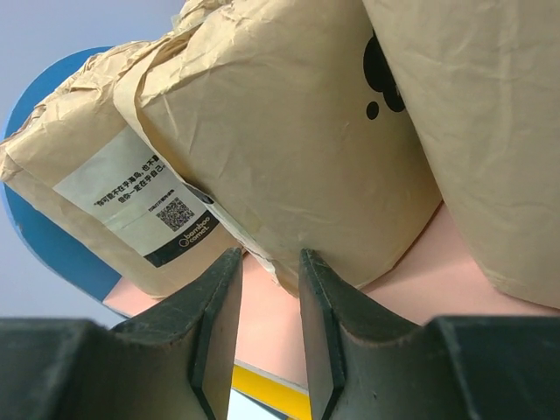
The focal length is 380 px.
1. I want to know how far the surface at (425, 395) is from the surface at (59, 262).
27.9 cm
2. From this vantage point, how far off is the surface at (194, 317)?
8.0 cm
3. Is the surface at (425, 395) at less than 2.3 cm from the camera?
no
